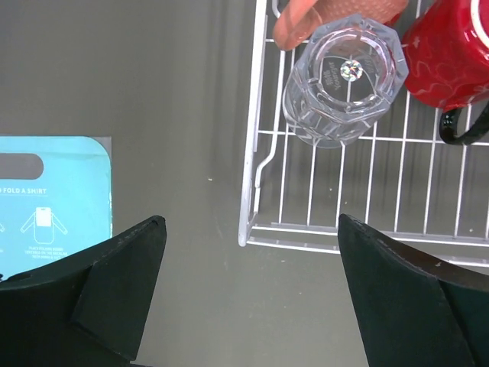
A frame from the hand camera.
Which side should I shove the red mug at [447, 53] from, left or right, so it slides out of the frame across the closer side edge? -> left
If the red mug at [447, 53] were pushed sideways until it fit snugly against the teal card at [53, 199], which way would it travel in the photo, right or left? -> left
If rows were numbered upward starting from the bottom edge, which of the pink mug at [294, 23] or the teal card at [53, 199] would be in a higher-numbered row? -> the pink mug
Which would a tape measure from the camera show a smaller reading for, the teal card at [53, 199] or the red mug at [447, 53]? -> the red mug
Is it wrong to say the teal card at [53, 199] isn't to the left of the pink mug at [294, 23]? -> yes
